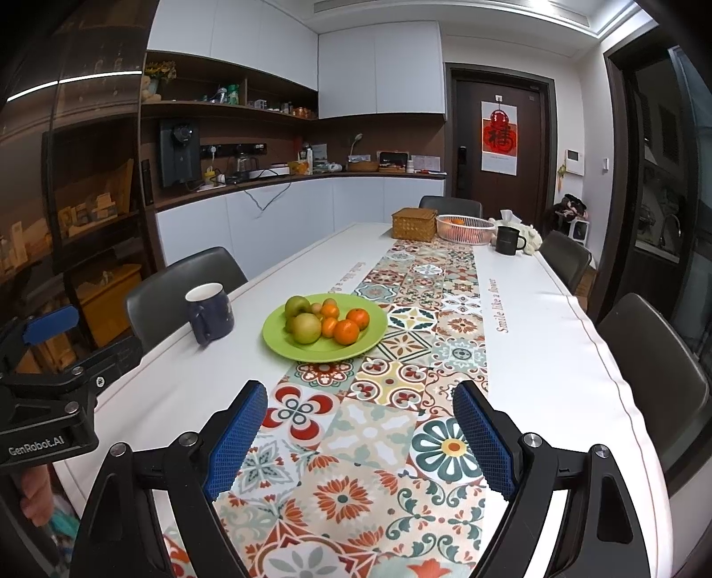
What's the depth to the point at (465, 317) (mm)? 521mm
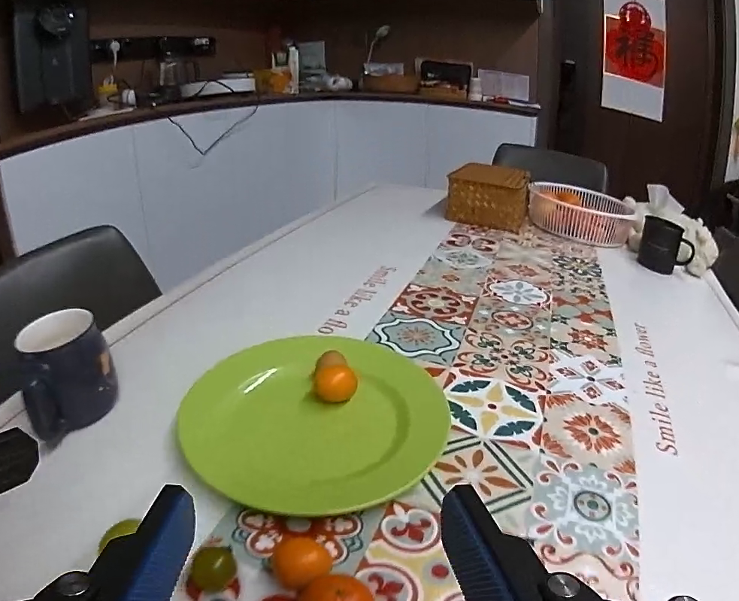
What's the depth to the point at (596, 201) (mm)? 1022mm
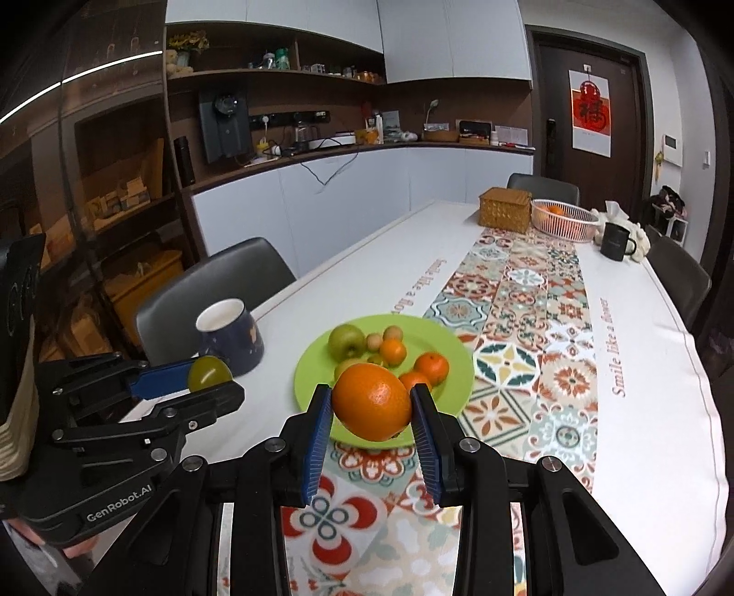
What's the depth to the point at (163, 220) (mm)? 1155mm
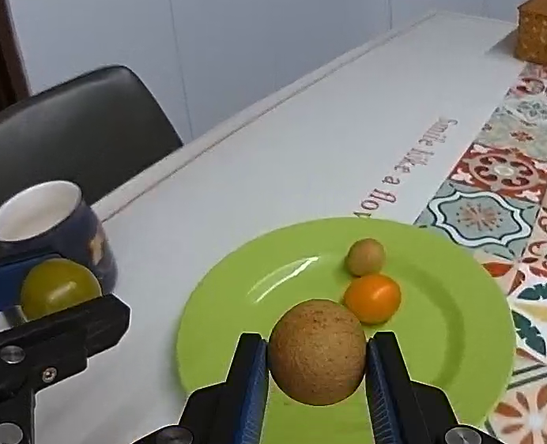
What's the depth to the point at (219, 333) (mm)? 322mm
